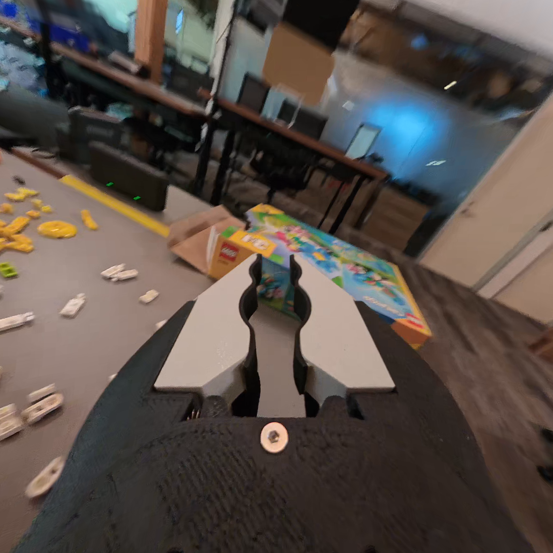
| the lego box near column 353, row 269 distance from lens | 32 centimetres |
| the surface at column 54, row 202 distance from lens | 30 centimetres |
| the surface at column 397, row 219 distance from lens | 343 centimetres |
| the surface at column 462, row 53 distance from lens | 260 centimetres |
